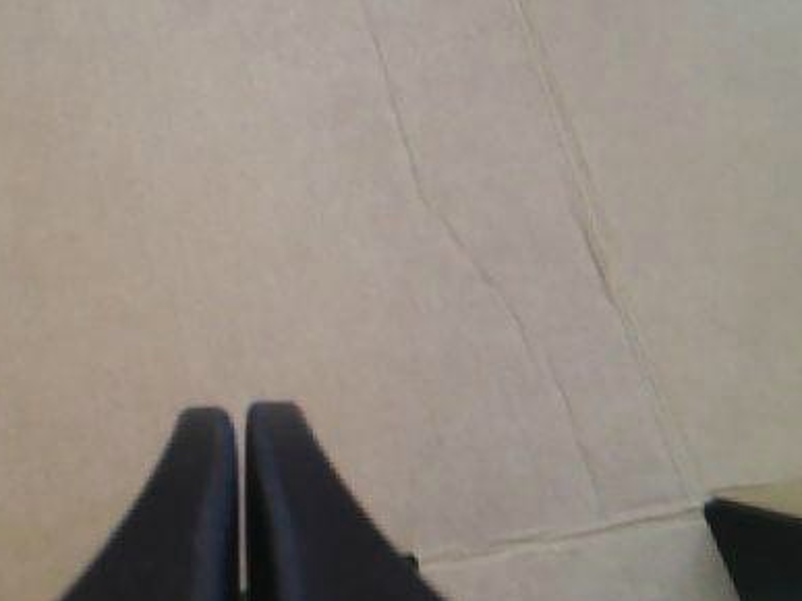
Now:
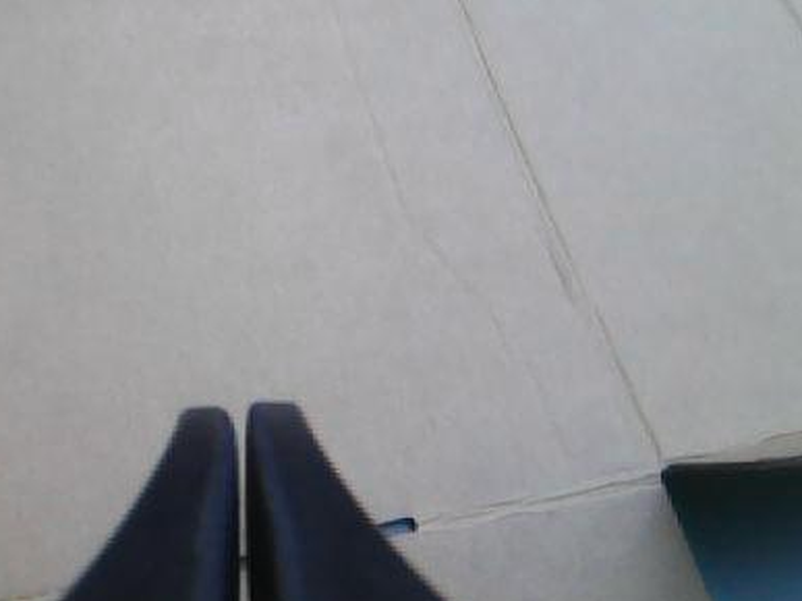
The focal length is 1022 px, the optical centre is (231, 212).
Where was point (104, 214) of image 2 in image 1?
[80, 199]
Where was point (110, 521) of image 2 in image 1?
[78, 550]
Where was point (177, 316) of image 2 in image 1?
[158, 316]
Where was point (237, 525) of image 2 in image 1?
on the gripper
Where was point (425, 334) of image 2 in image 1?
[438, 341]
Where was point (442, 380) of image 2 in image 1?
[455, 394]
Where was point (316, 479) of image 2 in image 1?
on the gripper
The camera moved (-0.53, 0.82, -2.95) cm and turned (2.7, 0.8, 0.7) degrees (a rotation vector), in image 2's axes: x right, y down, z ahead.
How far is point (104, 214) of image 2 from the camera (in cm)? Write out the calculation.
In image 1: (80, 199)
Lens distortion: small
With the camera's turn undone = (80, 199) rotated by (-2.7, -0.8, -0.7) degrees = (65, 249)
Parallax in x = 65 - 104 = -39 px
Pixels from centre = 65 - 231 = -166 px
Depth = (focal length * move right - pixels from centre * move ahead) / parallax = (1022 * (-0.53) - (-166) * (-2.95)) / (-39) = (-541.66 - 489.7) / (-39) = -1031.36 / (-39) = 26.4 cm
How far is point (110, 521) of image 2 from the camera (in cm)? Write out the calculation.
In image 1: (78, 550)
Lens distortion: small
With the camera's turn undone = (78, 550) rotated by (-2.7, -0.8, -0.7) degrees = (65, 607)
Parallax in y = 607 - 521 = 86 px
Pixels from centre = 607 - 212 = 395 px
Depth = (focal length * move down - pixels from centre * move ahead) / parallax = (1022 * 0.82 - 395 * (-2.95)) / 86 = (838.04 - (-1165.25)) / 86 = 2003.29 / 86 = 23.3 cm
